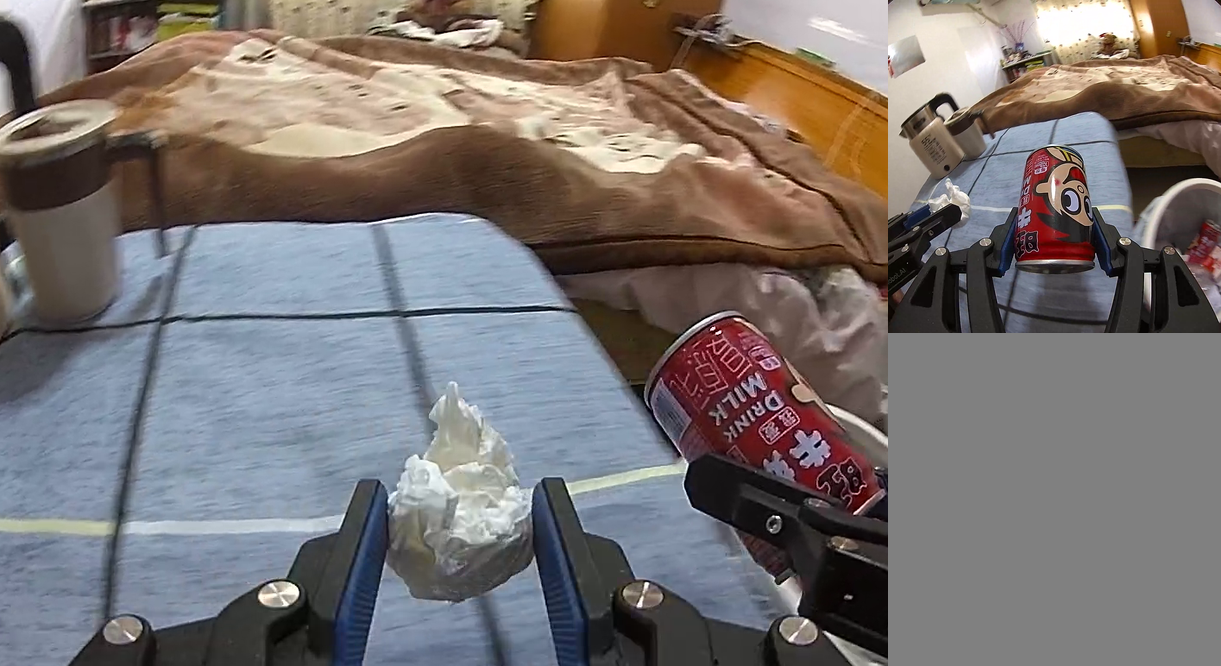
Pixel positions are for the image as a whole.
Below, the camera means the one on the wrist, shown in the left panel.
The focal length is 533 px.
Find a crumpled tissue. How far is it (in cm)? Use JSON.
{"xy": [457, 531], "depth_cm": 10.2}
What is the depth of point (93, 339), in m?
0.287
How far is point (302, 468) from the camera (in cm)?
24.9
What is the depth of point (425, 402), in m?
0.297
